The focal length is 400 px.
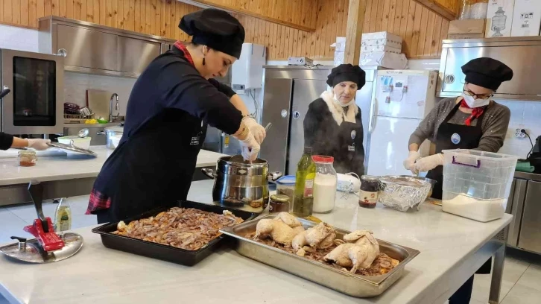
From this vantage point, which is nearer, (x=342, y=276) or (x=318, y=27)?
(x=342, y=276)

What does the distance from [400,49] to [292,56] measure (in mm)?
1820

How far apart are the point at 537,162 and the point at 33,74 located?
5079 millimetres

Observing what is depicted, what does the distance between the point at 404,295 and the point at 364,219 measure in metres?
0.64

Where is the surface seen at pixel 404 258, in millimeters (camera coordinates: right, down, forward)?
(373, 296, 1119)

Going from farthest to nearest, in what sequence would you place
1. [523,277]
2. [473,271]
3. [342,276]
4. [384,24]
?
[384,24]
[523,277]
[473,271]
[342,276]

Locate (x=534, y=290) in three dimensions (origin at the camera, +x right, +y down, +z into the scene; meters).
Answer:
(1.99, 1.05, 3.03)

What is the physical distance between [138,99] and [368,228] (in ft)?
3.17

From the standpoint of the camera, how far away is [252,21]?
670 centimetres

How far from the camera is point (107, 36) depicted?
5004mm

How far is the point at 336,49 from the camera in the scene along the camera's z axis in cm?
512

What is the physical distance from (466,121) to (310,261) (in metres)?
1.96

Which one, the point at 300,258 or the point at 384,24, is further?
the point at 384,24

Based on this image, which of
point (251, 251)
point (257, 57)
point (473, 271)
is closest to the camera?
point (251, 251)

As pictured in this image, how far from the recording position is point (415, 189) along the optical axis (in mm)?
1788

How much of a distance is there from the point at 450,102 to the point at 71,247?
2.40 m

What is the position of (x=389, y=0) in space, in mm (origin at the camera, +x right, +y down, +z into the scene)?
(1519, -1938, 5129)

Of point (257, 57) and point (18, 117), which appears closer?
point (18, 117)

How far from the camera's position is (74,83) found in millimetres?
5254

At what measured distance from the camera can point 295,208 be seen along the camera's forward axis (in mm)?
1620

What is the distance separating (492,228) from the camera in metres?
1.66

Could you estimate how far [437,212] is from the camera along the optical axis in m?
1.85

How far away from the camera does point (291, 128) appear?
532 cm
